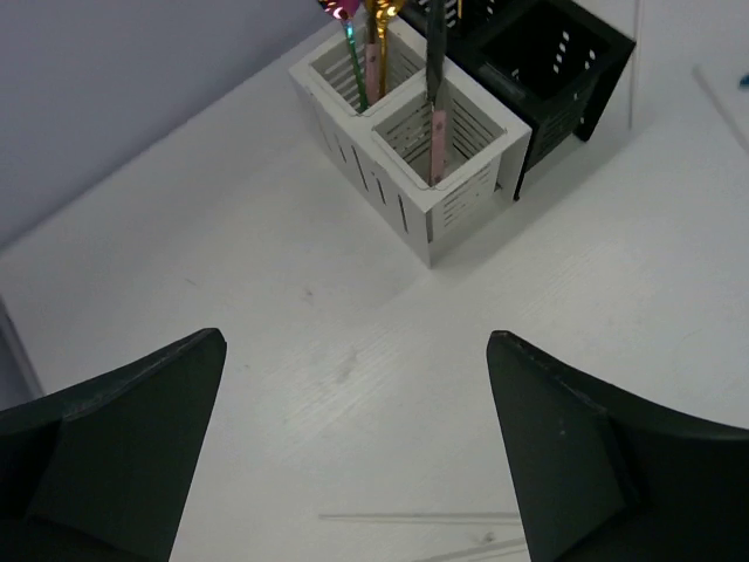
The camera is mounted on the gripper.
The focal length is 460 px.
Input: In the wrist camera image, does the white container at pixel (378, 146) need to be moved right or left to be at the black container at pixel (552, 61)?
Output: right
Input: In the camera image, which side of the knife at pixel (438, 94) is the hand on: right or left?
Output: left
Input: Toward the white container at pixel (378, 146), does the black container at pixel (552, 61) need to move up or down in the image?
Output: down
